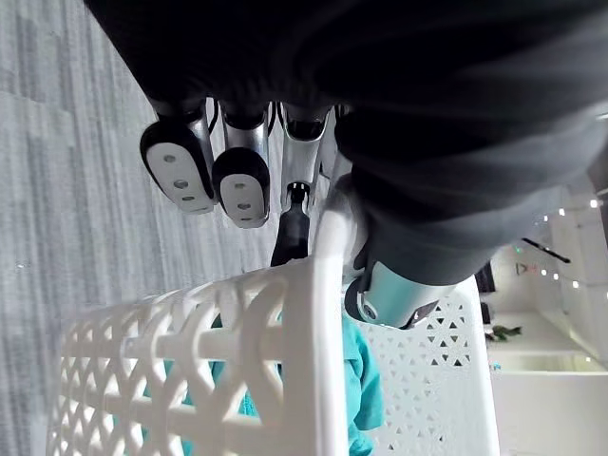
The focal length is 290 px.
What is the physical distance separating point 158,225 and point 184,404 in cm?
71.1

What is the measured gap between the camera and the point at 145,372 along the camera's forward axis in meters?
0.11

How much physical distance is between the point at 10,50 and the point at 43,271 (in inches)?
15.97

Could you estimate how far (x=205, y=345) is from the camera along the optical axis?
0.296 feet

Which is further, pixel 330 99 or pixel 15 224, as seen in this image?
pixel 15 224

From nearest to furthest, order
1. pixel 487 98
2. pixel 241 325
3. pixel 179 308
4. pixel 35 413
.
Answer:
1. pixel 487 98
2. pixel 241 325
3. pixel 179 308
4. pixel 35 413

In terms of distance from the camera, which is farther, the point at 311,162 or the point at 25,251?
the point at 25,251

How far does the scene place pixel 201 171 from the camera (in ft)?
0.35

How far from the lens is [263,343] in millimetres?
71

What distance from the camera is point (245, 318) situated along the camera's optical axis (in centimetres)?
7.9

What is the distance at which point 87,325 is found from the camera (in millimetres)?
151

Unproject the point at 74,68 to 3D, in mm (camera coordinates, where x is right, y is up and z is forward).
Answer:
(-498, 355, 599)

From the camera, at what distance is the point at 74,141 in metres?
0.58

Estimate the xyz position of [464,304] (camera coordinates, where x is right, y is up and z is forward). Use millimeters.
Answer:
(120, -52, 227)

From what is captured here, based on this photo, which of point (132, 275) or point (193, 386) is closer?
point (193, 386)

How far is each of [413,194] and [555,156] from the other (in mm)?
25

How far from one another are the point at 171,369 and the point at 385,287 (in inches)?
3.03

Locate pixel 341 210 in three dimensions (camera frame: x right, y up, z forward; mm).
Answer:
(8, 7, 76)

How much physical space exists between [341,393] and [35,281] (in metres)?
0.65

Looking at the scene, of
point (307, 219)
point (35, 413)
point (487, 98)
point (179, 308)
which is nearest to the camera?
point (487, 98)

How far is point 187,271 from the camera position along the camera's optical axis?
76.6cm

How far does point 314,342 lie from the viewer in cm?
6.2

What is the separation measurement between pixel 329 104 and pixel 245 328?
61 millimetres
